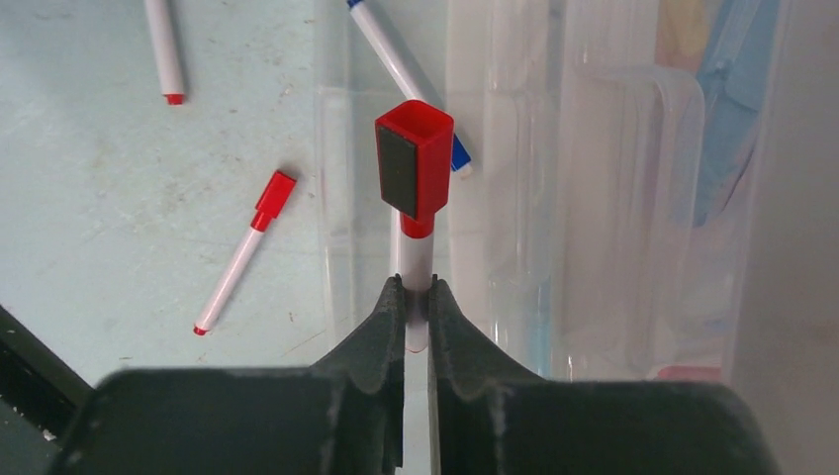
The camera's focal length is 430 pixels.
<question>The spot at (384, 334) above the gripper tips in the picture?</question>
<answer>No.</answer>
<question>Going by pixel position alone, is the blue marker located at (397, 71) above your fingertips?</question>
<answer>Yes.</answer>
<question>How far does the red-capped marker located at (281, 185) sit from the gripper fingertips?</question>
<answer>12.1 centimetres.</answer>
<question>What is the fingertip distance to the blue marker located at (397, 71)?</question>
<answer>14.1 centimetres.</answer>
